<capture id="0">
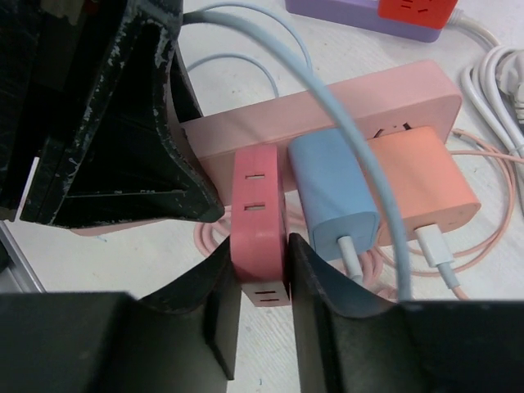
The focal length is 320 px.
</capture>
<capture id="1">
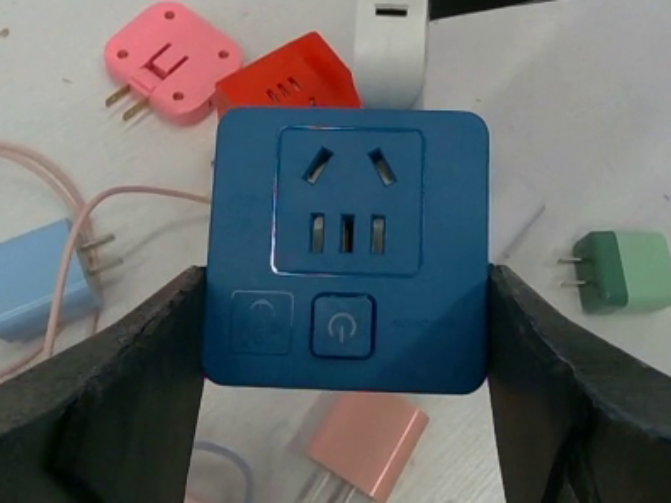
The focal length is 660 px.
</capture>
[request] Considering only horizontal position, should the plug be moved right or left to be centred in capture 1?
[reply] Right.
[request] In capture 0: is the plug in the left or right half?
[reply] Right.
